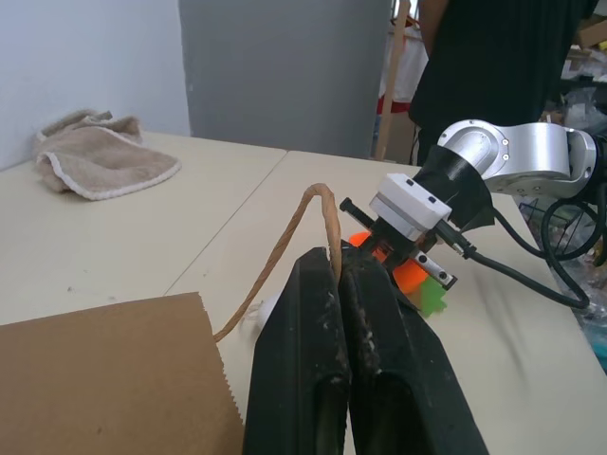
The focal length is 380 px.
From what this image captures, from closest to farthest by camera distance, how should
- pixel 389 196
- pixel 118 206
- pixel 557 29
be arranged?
pixel 389 196 < pixel 118 206 < pixel 557 29

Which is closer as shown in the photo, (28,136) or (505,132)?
(505,132)

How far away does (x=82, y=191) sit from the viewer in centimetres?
50.9

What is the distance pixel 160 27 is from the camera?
87.7 cm

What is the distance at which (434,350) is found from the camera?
0.063 meters

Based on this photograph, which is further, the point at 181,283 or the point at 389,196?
the point at 181,283

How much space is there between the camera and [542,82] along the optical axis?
88.2cm

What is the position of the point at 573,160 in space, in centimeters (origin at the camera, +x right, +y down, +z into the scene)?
(21.8, -5.5, 30.2)

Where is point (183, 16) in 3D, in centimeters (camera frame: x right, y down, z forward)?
(-30.6, -53.5, 93.9)

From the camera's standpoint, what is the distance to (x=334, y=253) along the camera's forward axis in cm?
8.4

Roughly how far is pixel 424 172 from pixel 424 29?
2.461 ft

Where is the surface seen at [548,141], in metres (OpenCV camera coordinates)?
(0.193, -0.069, 0.296)

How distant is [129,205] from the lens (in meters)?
0.517

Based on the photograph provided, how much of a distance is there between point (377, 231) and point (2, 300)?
1.145ft

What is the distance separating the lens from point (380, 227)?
0.905 feet

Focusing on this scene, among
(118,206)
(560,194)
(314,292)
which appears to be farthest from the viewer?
(118,206)

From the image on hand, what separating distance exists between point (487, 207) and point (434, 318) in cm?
11.6

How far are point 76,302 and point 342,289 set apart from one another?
0.359 meters

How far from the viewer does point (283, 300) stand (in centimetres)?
7.2

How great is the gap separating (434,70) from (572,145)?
2.204 ft

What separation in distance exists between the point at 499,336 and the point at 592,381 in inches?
2.86

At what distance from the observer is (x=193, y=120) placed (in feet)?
3.544
